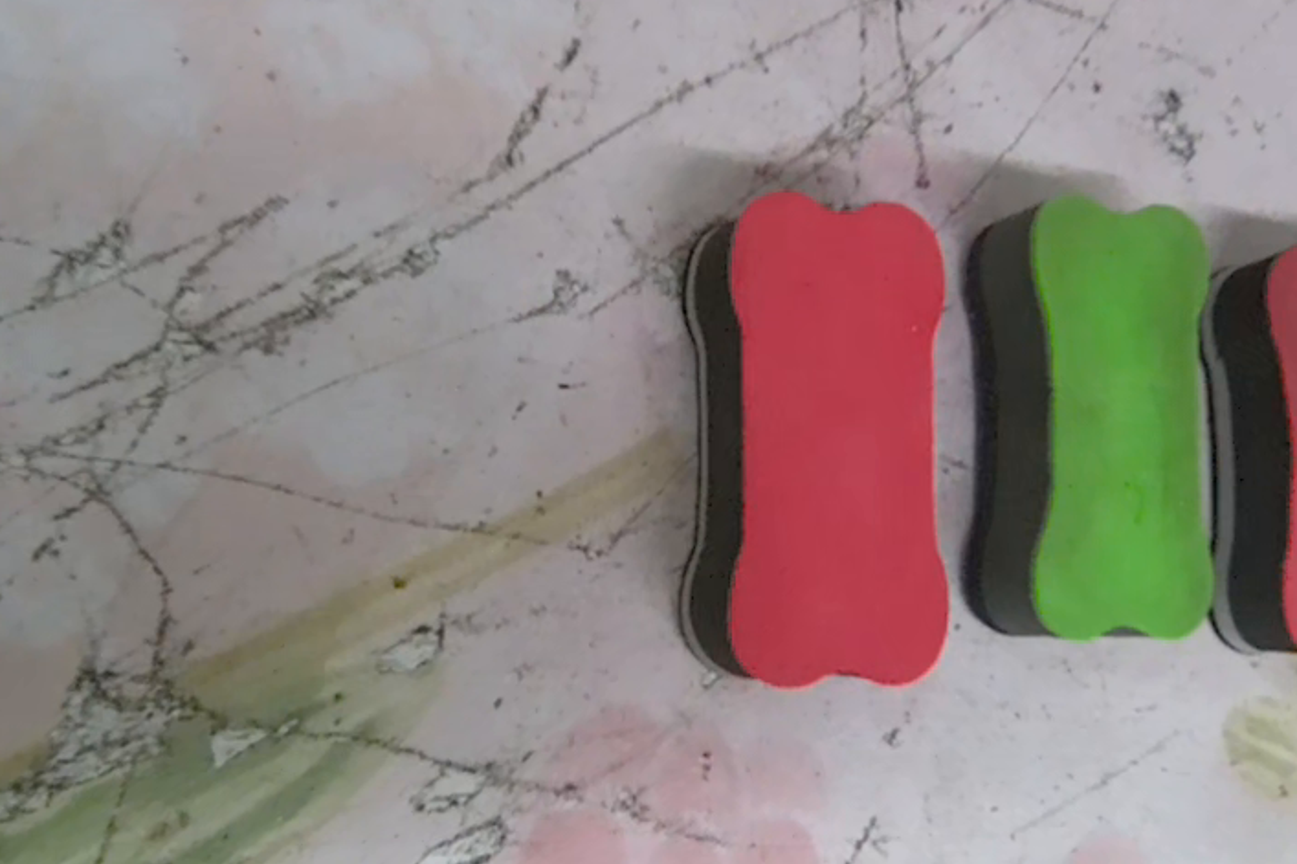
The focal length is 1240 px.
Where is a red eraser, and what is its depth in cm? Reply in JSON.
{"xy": [839, 602], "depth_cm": 19.1}
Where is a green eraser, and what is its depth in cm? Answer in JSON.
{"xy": [1085, 281], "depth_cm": 20.9}
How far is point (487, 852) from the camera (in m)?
0.191
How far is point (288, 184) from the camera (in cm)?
18.5
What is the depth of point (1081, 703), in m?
0.230
